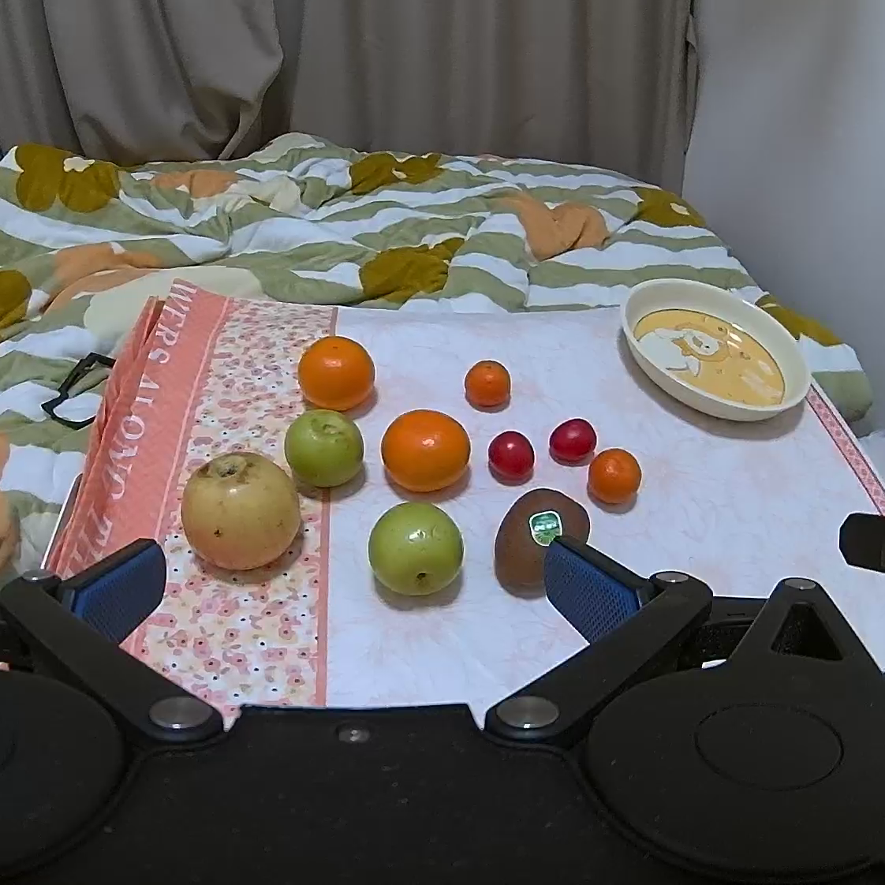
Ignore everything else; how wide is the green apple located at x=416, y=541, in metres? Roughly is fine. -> 0.05m.
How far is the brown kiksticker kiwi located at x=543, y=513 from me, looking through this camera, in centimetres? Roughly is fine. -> 33cm.
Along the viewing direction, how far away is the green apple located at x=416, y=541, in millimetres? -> 316mm.
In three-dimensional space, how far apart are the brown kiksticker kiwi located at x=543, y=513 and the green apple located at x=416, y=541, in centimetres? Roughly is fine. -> 8cm.
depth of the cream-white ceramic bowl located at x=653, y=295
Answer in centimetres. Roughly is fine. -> 53cm.
